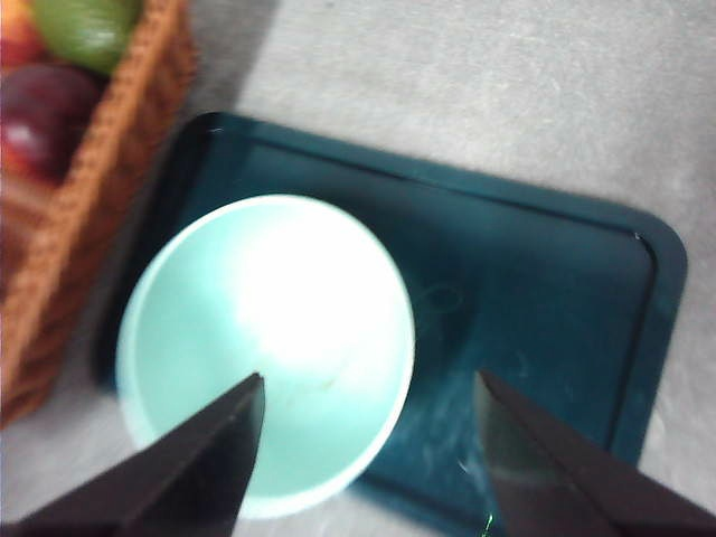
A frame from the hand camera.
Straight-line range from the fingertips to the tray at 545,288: 6 inches.
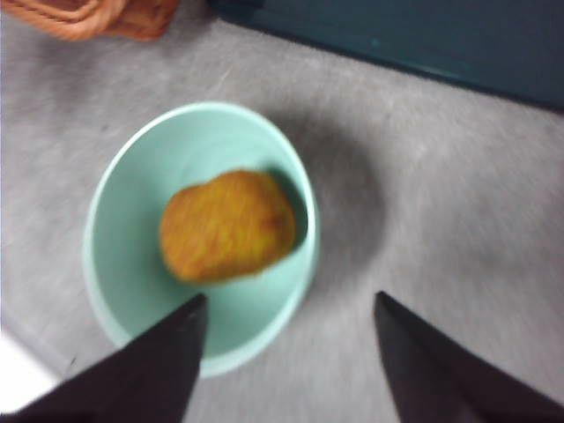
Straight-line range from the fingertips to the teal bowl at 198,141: 5 inches.
